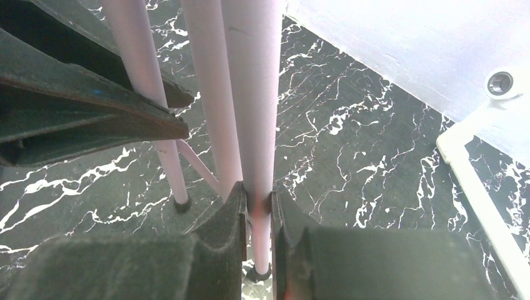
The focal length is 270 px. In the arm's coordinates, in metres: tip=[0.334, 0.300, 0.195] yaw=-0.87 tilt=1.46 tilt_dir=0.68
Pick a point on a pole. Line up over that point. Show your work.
Pole: at (129, 42)
Going straight down, the gripper lands at: (231, 259)
Offset right in the image ≈ -0.062 m
Offset up in the image ≈ 0.024 m
Image right, in the arm's axes = (cos(yaw), sin(yaw)) = (cos(-0.87), sin(-0.87)) = (0.645, -0.764)
Image up, in the arm's axes = (-sin(yaw), cos(yaw)) = (0.764, 0.645)
Move = offset right × image right + offset up × image up = -0.062 × (0.645, -0.764) + 0.024 × (0.764, 0.645) = (-0.022, 0.063) m
Target = tip + move = (0.334, 0.300) + (-0.022, 0.063) = (0.312, 0.363) m
Distance to move = √((-0.022)² + 0.063²) = 0.067 m
Lined up before the move (within 0.02 m)? 0.067 ≥ 0.02, so no
